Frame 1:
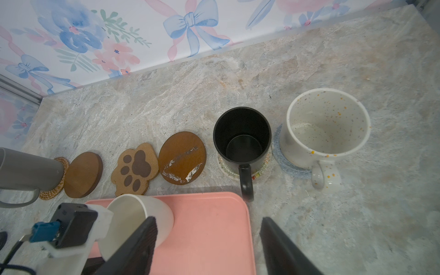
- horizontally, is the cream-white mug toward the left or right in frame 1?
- Right
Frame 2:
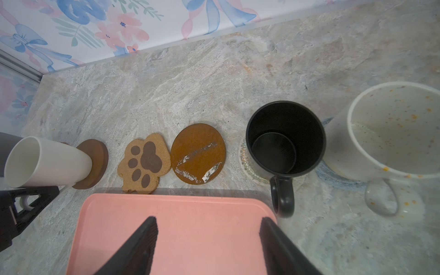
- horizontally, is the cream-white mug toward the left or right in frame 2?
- Left
